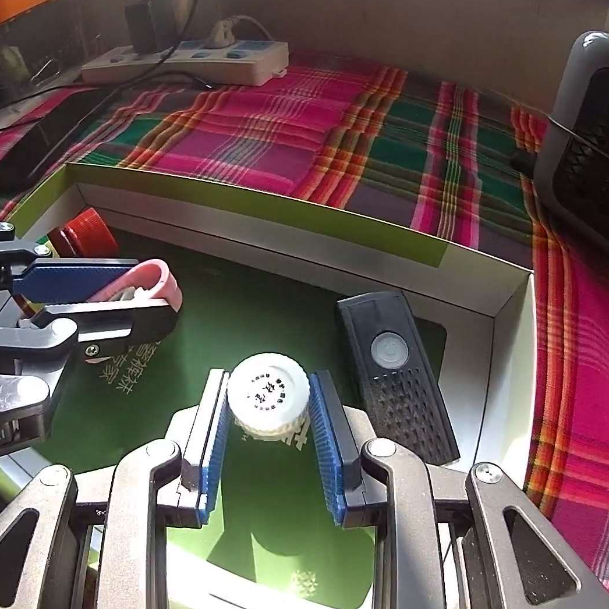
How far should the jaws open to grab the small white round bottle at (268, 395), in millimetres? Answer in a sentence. The small white round bottle at (268, 395) measures 26 millimetres across.
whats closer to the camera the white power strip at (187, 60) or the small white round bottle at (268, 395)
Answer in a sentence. Comparing the white power strip at (187, 60) with the small white round bottle at (268, 395), the nearer to the camera is the small white round bottle.
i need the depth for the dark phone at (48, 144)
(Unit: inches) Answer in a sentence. The z-distance from the camera to the dark phone at (48, 144) is 9.7 inches.
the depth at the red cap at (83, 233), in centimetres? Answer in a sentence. Along the camera's viewing axis, the red cap at (83, 233) is 14.2 centimetres out.
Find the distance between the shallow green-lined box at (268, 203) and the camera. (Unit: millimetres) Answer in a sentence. The range from the camera to the shallow green-lined box at (268, 203) is 142 millimetres.
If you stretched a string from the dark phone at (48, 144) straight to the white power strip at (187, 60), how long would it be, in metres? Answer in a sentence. In the real scene, the dark phone at (48, 144) and the white power strip at (187, 60) are separated by 0.154 metres, point to point.
